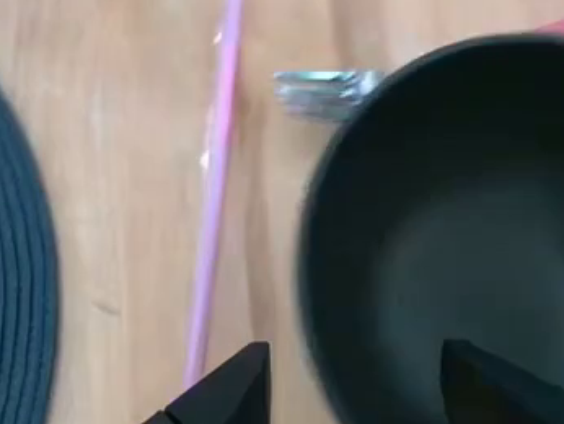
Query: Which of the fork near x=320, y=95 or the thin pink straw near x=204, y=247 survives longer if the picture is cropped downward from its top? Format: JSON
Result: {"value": "the thin pink straw"}
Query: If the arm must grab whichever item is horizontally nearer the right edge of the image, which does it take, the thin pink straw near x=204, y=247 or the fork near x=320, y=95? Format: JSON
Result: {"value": "the fork"}
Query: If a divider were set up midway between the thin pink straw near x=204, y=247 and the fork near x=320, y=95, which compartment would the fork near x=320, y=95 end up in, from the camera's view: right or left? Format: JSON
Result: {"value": "right"}
